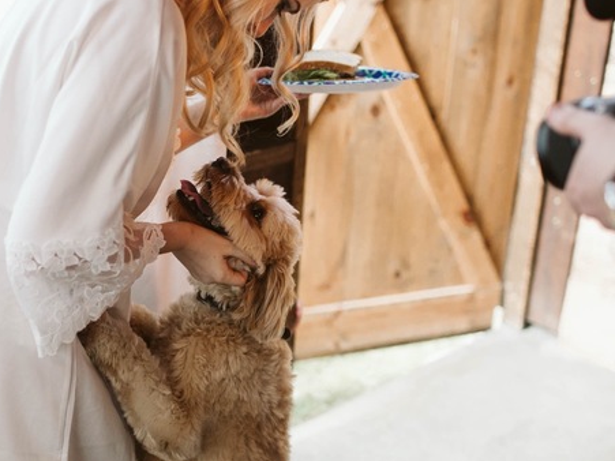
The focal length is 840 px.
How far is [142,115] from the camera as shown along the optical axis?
1.32 meters

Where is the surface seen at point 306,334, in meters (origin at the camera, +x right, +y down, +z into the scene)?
(-0.01, 0.43, 3.47)

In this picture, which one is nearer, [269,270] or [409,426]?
[269,270]

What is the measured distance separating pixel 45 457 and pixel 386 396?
194 centimetres

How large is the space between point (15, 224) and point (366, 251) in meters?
2.32

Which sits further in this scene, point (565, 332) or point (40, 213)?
point (565, 332)

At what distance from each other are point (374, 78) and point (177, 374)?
88 centimetres

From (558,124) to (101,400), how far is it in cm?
101

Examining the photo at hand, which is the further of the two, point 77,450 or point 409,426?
point 409,426

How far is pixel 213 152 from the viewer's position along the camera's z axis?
2282 mm

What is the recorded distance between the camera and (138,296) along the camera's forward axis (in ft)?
7.42

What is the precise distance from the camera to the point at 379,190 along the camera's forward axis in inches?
136

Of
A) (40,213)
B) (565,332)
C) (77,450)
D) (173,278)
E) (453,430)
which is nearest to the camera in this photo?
(40,213)

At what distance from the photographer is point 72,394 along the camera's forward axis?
155 centimetres

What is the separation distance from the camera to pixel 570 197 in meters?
1.04

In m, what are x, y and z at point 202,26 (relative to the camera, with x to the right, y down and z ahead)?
(-0.19, -0.37, 1.52)

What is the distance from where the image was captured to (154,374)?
168cm

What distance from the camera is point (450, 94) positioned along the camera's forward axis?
3466 millimetres

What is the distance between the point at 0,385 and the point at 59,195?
1.46ft

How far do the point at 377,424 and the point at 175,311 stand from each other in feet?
4.78

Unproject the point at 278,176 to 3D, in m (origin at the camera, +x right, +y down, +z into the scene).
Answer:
(-0.10, -0.18, 2.75)

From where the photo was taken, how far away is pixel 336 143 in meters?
3.29

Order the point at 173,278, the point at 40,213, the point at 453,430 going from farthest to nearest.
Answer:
1. the point at 453,430
2. the point at 173,278
3. the point at 40,213
